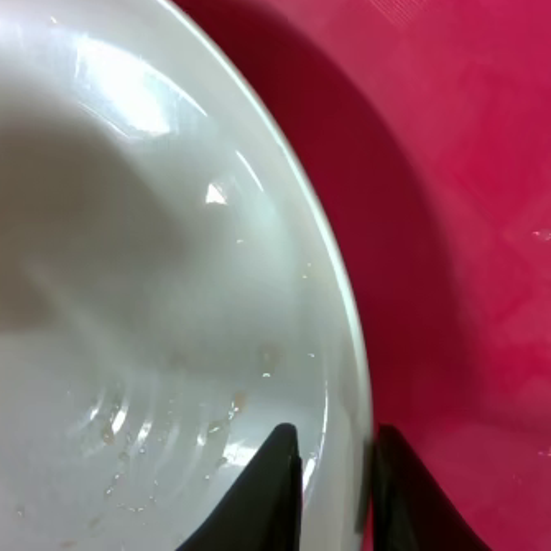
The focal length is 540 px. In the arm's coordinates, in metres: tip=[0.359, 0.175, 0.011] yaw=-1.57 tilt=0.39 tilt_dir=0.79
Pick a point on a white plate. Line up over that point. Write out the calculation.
White plate: at (53, 426)
Where the gripper would land: (347, 425)
Offset right in the image ≈ -0.078 m
Offset up in the image ≈ -0.015 m
Image right, in the arm's axes = (cos(yaw), sin(yaw)) = (cos(-1.57), sin(-1.57)) = (0.001, -1.000)
Image up, in the arm's axes = (-sin(yaw), cos(yaw)) = (1.000, 0.001)
Move = offset right × image right + offset up × image up = -0.078 × (0.001, -1.000) + (-0.015) × (1.000, 0.001) = (-0.015, 0.078) m
Target = tip + move = (0.359, 0.175) + (-0.015, 0.078) = (0.344, 0.253) m
Length of the move = √((-0.015)² + 0.078²) = 0.079 m
Already lined up (within 0.02 m)? 0.079 ≥ 0.02, so no
